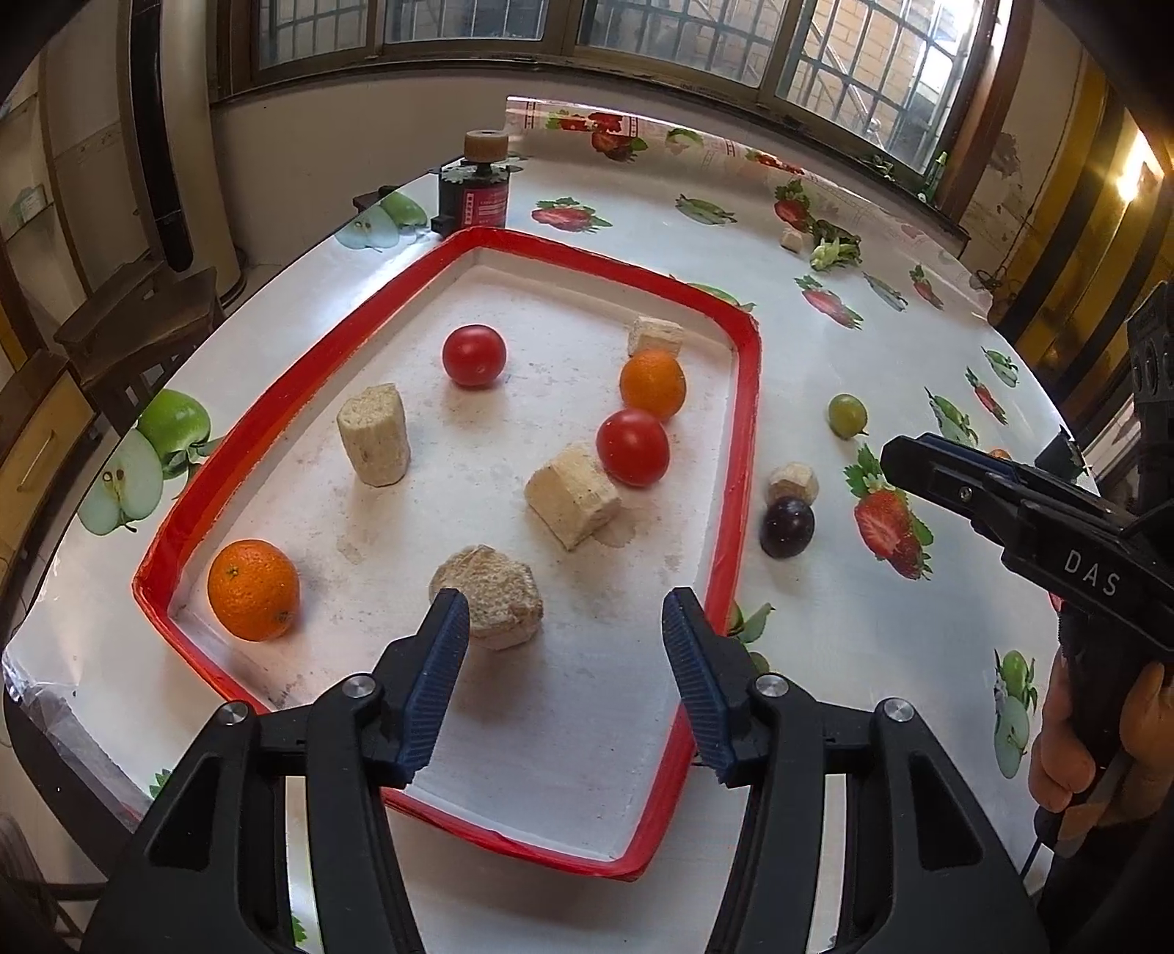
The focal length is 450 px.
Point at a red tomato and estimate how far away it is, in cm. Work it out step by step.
Position in the image: (629, 442)
Endpoints: (617, 412), (650, 484)
Span in pixels = √((650 − 617)² + (484 − 412)²) = 79 px
True span ≈ 3.4 cm
Distance = focal length × true span ÷ span in pixels = 450 × 3.4 ÷ 79 = 19.4 cm
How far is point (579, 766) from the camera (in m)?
0.13
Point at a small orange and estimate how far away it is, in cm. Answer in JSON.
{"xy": [254, 588], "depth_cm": 12.0}
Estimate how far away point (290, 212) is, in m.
1.34
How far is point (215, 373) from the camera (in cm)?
19.1
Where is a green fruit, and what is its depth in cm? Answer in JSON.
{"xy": [845, 412], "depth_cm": 24.1}
